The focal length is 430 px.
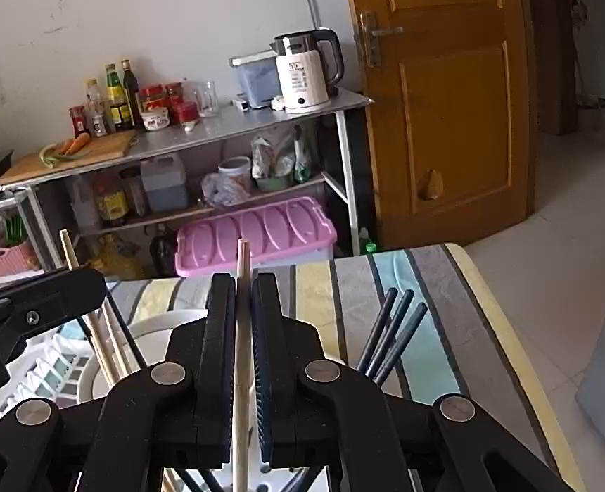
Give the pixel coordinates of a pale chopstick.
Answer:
[239, 410]

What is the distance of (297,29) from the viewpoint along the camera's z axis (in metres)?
1.542

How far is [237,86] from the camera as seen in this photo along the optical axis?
1.572 metres

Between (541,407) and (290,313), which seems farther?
(290,313)

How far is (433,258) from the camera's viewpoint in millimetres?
545

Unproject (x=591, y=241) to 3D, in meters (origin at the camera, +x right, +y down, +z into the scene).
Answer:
(1.301, 0.034, 1.632)

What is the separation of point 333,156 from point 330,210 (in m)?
0.209

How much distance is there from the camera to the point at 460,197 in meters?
1.679

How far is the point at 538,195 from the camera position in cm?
205.7

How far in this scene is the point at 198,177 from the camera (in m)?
1.642

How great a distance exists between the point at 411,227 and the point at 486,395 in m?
1.354

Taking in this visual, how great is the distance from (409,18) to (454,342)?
1.232 meters

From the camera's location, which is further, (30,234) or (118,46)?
(118,46)

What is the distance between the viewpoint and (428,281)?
50.8 cm

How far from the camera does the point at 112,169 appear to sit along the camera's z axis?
4.875ft

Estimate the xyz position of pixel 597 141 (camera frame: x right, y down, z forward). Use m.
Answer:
(2.150, -0.630, 2.518)

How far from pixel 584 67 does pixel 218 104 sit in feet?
9.261

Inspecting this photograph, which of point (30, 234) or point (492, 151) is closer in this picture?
point (30, 234)
